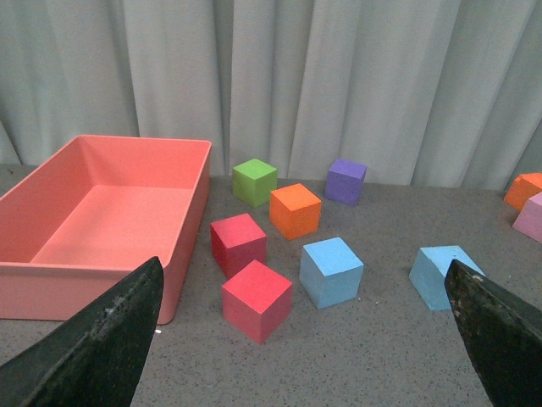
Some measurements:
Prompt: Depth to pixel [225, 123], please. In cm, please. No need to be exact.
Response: 67 centimeters

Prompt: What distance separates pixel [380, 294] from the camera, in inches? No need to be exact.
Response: 18 inches

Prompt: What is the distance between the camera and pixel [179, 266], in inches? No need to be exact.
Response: 16 inches

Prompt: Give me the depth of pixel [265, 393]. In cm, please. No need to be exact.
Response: 34 centimeters

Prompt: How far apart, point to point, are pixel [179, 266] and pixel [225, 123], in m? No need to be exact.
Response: 0.35 meters

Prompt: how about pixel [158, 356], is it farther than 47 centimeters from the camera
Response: No

